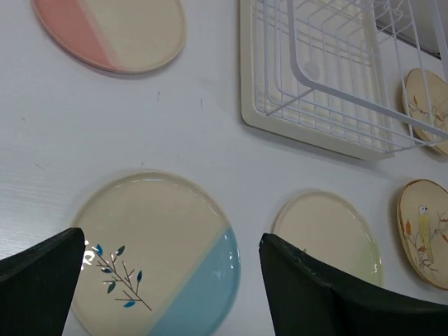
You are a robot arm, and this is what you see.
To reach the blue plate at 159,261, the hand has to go left.
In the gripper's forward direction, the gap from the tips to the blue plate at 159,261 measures 3.9 inches.
